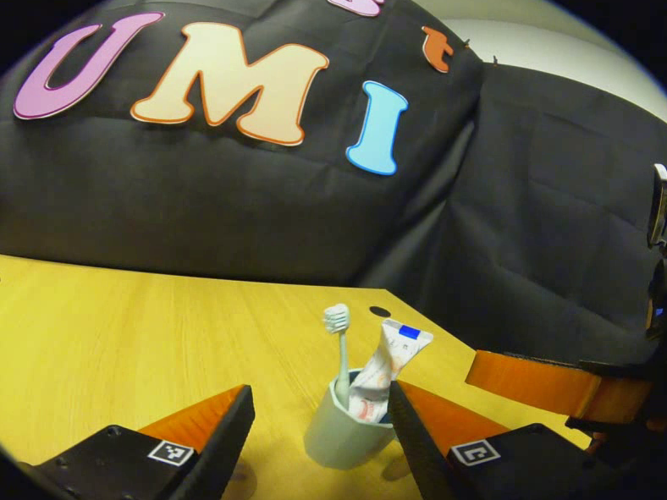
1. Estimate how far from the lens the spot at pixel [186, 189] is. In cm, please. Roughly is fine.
It's about 45 centimetres away.
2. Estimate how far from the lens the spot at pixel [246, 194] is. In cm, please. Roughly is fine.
It's about 52 centimetres away.
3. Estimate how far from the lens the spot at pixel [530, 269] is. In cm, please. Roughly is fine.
It's about 59 centimetres away.
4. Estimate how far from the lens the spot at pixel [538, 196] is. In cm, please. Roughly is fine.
It's about 60 centimetres away.
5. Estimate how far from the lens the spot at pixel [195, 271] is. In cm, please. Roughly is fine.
It's about 51 centimetres away.
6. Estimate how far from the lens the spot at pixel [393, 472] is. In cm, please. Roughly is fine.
It's about 17 centimetres away.
